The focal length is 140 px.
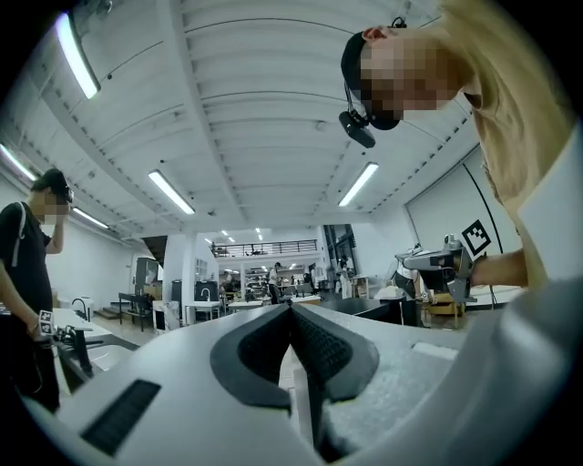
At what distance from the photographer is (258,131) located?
1534mm

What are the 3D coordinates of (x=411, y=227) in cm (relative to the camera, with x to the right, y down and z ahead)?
(320.3, -15.3, 297.1)

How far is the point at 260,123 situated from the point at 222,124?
18.69 inches

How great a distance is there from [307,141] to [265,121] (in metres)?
0.68

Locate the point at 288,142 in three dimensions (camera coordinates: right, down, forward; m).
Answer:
(-0.036, -1.328, 1.779)

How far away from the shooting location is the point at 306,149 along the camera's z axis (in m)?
1.95

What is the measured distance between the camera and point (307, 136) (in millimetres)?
1709

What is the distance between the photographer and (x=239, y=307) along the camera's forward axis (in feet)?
7.92

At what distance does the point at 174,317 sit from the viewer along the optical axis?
213.6 cm

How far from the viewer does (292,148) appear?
6.255 ft

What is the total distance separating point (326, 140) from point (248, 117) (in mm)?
1143

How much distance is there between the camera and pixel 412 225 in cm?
294.3

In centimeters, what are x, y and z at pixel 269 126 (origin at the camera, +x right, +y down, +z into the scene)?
(-27.6, -136.7, 148.6)

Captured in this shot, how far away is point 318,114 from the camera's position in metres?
1.35

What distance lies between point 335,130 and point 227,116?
55.95 inches

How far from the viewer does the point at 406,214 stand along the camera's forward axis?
305.3 cm
